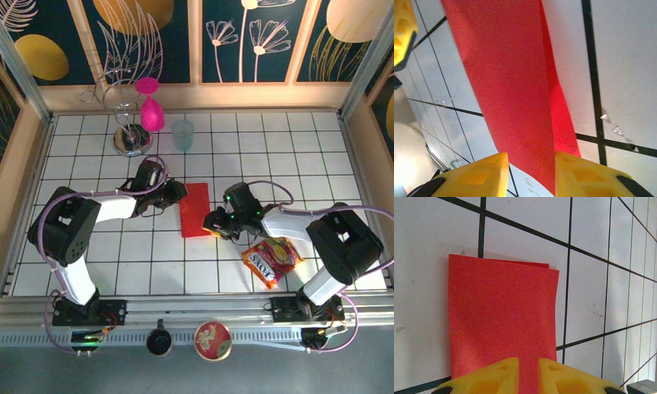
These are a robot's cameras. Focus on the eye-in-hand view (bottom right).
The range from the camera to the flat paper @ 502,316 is 5.1 in.
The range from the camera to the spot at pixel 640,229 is 14.5 in.
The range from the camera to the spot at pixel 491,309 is 4.9 in.
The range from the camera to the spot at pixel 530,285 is 5.8 in.
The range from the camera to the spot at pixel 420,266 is 3.7 in.
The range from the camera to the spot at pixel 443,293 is 4.0 in.
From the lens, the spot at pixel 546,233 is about 6.4 in away.
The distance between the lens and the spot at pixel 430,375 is 3.9 in.
